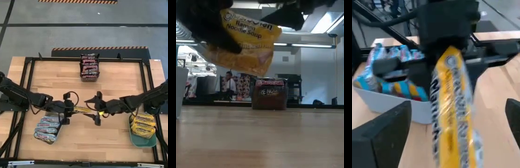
the packet seen at (450, 116) relative to the jaws, all three axes please
Roughly is fine.
Answer:
5 millimetres left, 12 millimetres down and 10 millimetres forward
